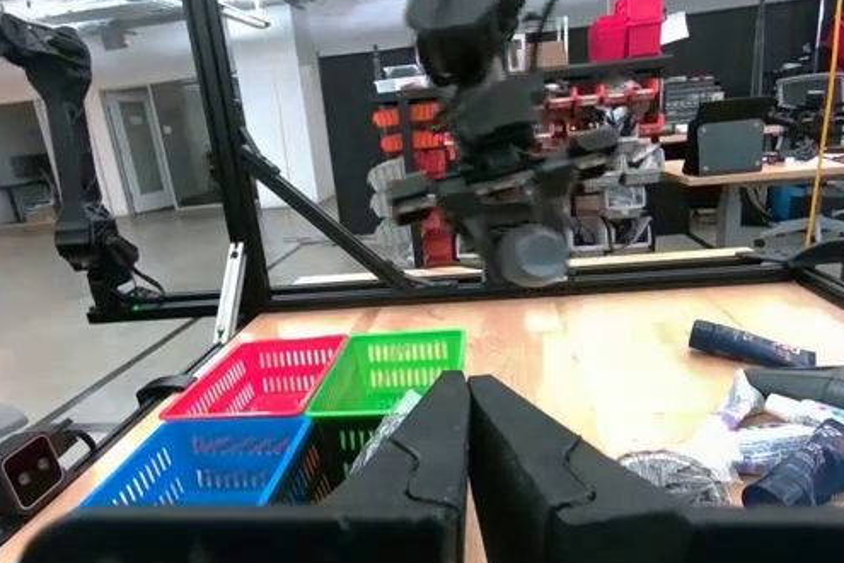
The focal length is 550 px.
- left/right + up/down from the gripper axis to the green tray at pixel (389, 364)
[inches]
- Shift 1.2 inches left and 7.4 inches down.
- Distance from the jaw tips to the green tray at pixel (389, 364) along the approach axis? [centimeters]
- Looks like 37.2 centimeters.
